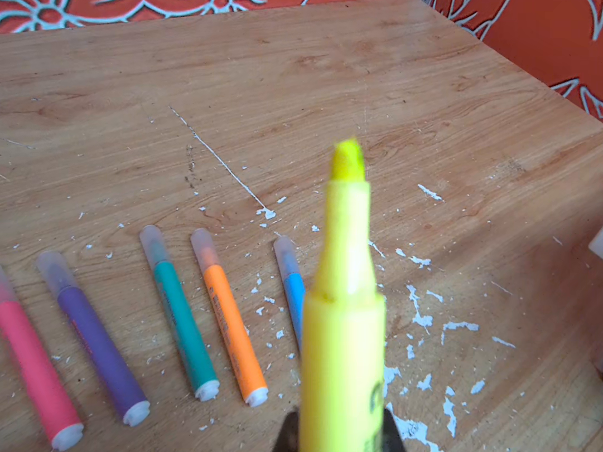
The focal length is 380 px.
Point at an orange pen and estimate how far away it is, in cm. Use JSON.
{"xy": [230, 321], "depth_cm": 26.0}
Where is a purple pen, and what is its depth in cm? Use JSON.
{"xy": [126, 393], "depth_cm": 22.2}
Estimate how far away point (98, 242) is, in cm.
29.4
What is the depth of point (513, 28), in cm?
71.7
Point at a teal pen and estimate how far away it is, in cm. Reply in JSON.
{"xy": [170, 291], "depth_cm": 26.6}
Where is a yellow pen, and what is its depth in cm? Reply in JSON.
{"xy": [341, 409], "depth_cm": 6.2}
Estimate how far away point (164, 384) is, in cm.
24.0
